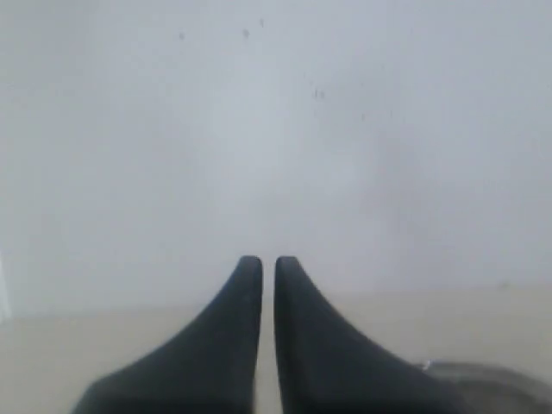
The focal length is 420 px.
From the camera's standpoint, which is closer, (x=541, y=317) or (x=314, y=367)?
(x=314, y=367)

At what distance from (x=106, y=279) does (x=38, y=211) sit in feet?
0.487

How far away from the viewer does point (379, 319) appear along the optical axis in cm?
63.9

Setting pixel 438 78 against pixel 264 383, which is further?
pixel 438 78

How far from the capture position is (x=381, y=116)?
2.079ft

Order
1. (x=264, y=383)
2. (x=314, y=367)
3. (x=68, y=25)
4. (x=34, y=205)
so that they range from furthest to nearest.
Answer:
(x=34, y=205) → (x=68, y=25) → (x=264, y=383) → (x=314, y=367)

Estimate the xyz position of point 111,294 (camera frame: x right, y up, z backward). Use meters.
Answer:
(-0.265, -0.175, -0.699)

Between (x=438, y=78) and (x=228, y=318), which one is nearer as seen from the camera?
(x=228, y=318)

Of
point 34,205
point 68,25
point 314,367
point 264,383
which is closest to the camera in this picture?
point 314,367

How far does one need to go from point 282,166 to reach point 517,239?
1.274 feet

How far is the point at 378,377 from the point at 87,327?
706 millimetres

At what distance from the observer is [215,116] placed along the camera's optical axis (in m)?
0.638

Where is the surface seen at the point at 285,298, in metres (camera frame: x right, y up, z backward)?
(0.002, -0.024, -0.093)

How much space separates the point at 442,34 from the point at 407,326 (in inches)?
16.39

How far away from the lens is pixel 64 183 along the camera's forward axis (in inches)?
25.88

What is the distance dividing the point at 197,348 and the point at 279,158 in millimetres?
591

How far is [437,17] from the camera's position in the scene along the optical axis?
596 mm

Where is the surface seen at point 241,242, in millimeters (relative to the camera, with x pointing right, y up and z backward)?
(-51, -88, -680)

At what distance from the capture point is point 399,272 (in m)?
0.693

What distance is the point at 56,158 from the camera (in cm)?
64.9

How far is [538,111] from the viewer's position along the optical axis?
624mm

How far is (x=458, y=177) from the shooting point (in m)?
0.652

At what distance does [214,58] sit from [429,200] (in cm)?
39.1
